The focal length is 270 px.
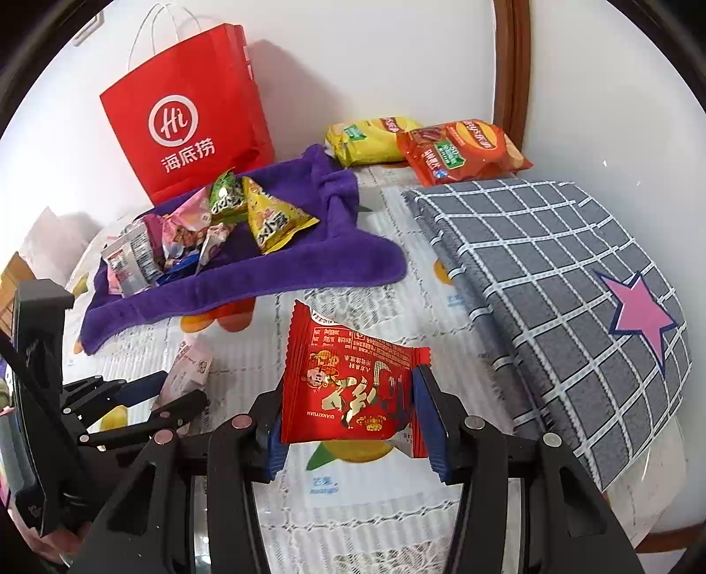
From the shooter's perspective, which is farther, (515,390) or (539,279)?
(539,279)

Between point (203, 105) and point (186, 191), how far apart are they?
0.150 meters

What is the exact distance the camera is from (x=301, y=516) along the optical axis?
124mm

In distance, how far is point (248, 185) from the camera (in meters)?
0.240

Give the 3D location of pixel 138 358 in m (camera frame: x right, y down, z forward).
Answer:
(-0.222, 0.058, 0.203)

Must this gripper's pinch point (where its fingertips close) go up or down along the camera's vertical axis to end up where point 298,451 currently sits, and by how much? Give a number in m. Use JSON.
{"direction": "down", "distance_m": 0.060}

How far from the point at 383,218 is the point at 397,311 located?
0.124 metres

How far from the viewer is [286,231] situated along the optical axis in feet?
0.860

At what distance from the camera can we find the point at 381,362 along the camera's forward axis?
10.3cm

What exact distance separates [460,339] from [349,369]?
12.4cm

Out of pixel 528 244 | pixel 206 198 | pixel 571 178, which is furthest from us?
pixel 571 178

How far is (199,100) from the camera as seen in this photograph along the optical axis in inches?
9.63

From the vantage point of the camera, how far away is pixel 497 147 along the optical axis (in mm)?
304

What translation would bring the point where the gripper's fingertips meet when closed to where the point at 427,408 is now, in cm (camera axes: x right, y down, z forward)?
(2.3, 0.1, -4.2)

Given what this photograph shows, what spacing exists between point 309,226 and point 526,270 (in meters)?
0.218

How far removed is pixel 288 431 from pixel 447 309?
16.3 cm

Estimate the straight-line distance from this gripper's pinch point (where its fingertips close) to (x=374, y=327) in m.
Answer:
0.079

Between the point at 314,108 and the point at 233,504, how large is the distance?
1.727 ft

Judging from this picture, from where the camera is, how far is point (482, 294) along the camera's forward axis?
185 millimetres

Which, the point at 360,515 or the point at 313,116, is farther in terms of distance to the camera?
the point at 313,116

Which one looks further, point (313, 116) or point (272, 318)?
point (313, 116)

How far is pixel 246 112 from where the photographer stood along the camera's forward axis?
0.286m

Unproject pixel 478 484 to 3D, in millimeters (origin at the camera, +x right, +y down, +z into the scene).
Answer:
(29, 44, 49)

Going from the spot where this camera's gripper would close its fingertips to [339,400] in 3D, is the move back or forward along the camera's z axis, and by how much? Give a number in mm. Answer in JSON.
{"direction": "back", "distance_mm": 41}

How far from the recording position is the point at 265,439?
0.068 m

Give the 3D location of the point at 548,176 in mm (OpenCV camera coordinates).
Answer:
(372, -243, 391)

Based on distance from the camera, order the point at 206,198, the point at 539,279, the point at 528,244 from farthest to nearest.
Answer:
the point at 206,198, the point at 528,244, the point at 539,279
